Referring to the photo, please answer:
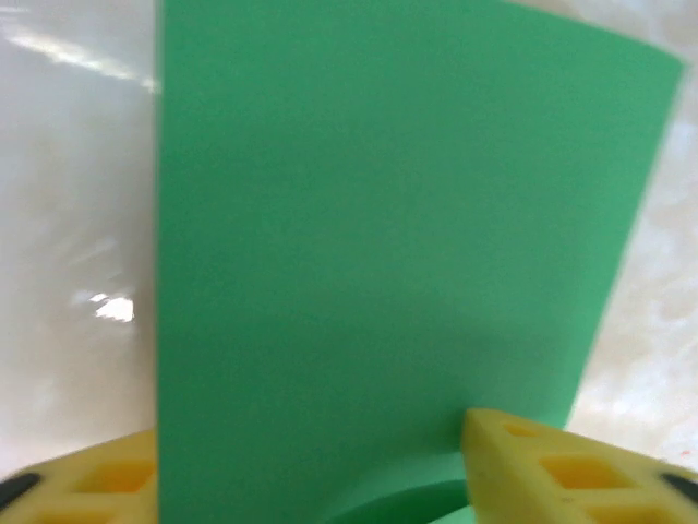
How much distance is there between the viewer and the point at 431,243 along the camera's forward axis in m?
0.080

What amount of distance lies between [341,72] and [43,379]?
0.279 ft

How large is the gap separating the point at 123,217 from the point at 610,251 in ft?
0.336

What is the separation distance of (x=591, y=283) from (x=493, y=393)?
0.034 meters

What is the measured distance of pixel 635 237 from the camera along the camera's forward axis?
97 millimetres

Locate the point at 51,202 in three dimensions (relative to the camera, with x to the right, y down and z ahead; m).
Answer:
(-0.054, -0.012, 0.077)

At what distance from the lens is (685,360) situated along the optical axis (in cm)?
11.3

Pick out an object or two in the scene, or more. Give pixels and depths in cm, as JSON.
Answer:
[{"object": "paper", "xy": [371, 218], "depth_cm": 7.5}]

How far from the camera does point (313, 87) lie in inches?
2.64

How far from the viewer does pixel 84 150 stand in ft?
0.244

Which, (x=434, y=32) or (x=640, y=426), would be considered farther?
(x=640, y=426)

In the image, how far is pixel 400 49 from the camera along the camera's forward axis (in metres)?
0.068

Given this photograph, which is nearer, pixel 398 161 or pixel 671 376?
pixel 398 161

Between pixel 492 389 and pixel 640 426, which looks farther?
pixel 640 426

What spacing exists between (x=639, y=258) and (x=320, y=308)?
0.077 metres

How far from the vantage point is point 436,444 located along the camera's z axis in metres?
0.092

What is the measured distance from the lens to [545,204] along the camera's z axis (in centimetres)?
8.6

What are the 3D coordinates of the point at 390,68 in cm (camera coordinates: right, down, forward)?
(0.7, -3.2, 6.9)
